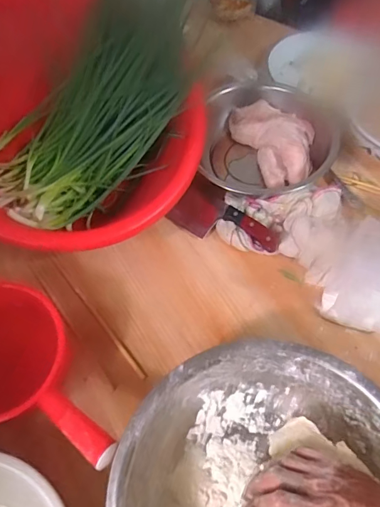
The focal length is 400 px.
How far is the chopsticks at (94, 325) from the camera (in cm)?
64.7
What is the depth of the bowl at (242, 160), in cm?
76.6
